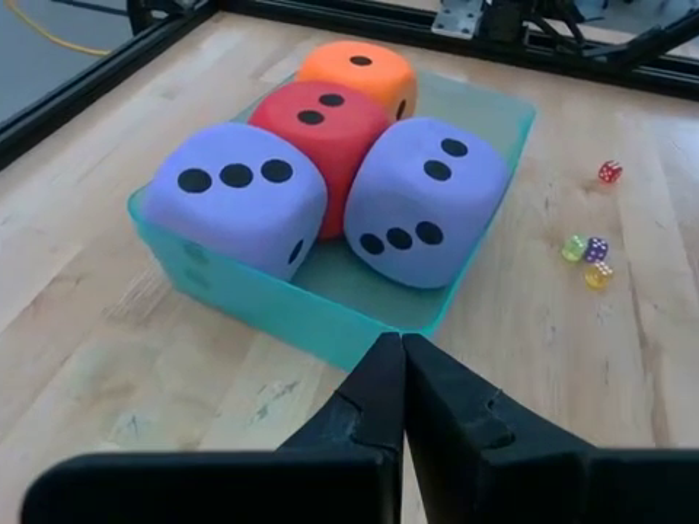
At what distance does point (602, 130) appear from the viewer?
47.9 centimetres

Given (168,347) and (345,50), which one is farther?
(345,50)

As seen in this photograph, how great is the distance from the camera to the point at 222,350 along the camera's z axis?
0.278m

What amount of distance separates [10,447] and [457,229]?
0.840 ft

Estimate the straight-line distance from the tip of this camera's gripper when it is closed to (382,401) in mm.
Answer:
38

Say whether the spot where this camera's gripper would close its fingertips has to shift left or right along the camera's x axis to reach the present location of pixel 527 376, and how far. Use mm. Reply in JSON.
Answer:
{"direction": "right", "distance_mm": 95}

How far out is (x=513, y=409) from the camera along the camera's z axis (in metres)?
0.069

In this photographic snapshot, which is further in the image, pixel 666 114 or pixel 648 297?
pixel 666 114

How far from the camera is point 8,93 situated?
77.60 inches

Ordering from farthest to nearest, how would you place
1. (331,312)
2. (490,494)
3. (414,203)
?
(414,203), (331,312), (490,494)

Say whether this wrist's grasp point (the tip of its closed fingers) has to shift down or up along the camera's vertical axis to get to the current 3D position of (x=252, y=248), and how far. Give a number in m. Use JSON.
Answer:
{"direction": "up", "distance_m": 0.027}

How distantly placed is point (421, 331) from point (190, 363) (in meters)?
0.134

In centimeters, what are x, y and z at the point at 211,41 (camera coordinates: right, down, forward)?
(-16.2, -26.0, 55.7)

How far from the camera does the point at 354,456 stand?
3.6cm

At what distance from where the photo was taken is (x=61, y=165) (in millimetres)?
385

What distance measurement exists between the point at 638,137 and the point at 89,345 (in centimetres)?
52.0

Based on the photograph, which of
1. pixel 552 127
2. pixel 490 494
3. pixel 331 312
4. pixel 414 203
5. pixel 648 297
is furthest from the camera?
pixel 552 127

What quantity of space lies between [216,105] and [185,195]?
257mm

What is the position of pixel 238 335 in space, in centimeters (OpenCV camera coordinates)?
(-6.7, 4.5, 28.6)

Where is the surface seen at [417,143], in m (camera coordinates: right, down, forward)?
(0.041, -0.071, 0.283)

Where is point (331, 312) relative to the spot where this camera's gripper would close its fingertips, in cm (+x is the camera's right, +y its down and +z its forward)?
(-2.0, 0.3, 11.3)

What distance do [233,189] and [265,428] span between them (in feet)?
0.413

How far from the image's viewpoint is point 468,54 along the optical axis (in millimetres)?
574

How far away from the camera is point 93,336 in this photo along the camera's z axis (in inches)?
10.97

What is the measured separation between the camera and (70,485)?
0.036m

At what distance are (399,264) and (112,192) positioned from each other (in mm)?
234

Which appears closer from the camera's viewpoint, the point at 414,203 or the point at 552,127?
the point at 414,203
